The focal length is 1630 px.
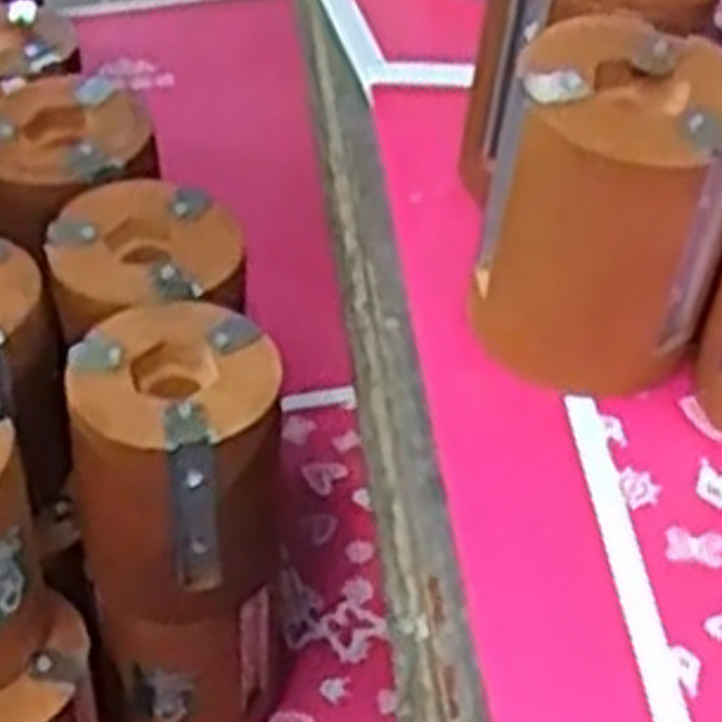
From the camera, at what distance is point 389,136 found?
0.659m

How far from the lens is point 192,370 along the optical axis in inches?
24.19

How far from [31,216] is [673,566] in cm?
31.6

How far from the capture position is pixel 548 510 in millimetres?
511

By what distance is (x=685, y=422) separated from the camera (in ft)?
1.799

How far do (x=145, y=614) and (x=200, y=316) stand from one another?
119mm

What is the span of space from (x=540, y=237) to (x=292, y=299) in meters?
0.470

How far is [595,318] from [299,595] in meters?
0.298

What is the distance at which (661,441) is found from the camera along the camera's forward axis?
542mm

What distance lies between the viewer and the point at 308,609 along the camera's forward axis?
77.9cm

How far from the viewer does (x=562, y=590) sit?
486 millimetres

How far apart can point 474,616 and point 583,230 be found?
4.99 inches

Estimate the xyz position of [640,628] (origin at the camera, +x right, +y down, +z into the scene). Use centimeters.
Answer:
(8.2, 7.9, 47.8)

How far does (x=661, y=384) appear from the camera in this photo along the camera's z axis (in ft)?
1.827

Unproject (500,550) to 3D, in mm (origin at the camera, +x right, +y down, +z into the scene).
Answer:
(43, 58, 498)

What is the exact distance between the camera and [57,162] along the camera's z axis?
70.7 cm

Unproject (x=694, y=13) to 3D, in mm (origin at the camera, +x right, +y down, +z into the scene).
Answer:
(114, -119, 561)
